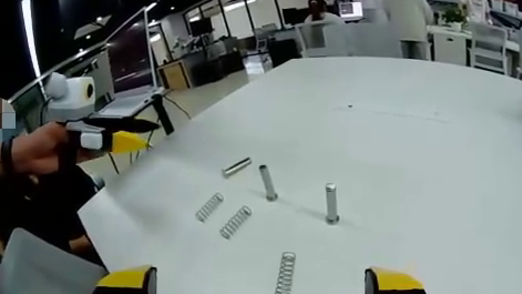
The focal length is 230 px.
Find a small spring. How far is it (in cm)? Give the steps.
Pixel: (216, 199)
Edges: (198, 219), (221, 195)
Size in pixels = sqrt((221 - 198)^2 + (219 - 195)^2) = 33 px
True size ≈ 5.5 cm
Distance from the camera = focal length * true size / size in pixels = 230 * 5.5 / 33 = 38.3 cm
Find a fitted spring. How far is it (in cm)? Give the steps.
Pixel: (243, 214)
Edges: (222, 236), (249, 207)
Size in pixels = sqrt((249 - 222)^2 + (236 - 207)^2) = 40 px
True size ≈ 5.7 cm
Distance from the camera = focal length * true size / size in pixels = 230 * 5.7 / 40 = 32.8 cm
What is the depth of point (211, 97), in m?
3.727
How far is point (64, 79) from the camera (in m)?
0.232
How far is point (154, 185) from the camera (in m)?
0.476
